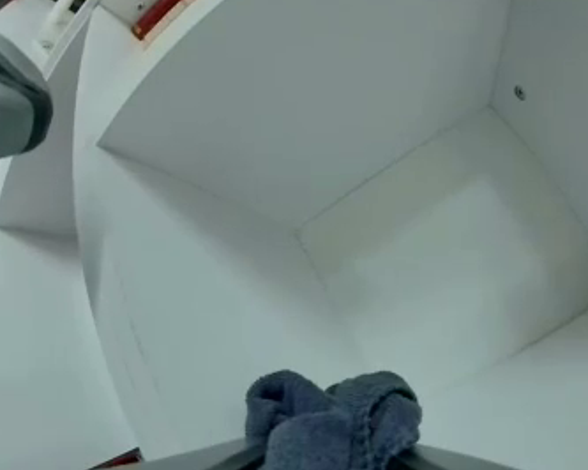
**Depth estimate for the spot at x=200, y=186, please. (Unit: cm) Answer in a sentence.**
The estimated depth of the spot at x=200, y=186 from the camera is 21.2 cm.

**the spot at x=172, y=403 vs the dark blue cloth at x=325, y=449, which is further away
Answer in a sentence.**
Of the spot at x=172, y=403 and the dark blue cloth at x=325, y=449, the one sitting further away is the spot at x=172, y=403.

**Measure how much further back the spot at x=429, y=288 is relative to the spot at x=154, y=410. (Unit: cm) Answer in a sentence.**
Depth-wise, the spot at x=429, y=288 exceeds the spot at x=154, y=410 by 16.7 cm.

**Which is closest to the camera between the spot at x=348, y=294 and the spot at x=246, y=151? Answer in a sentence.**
Out of the spot at x=348, y=294 and the spot at x=246, y=151, closest to the camera is the spot at x=246, y=151.

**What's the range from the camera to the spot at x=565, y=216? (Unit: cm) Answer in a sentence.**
Looking through the camera, the spot at x=565, y=216 is about 20.0 cm away.

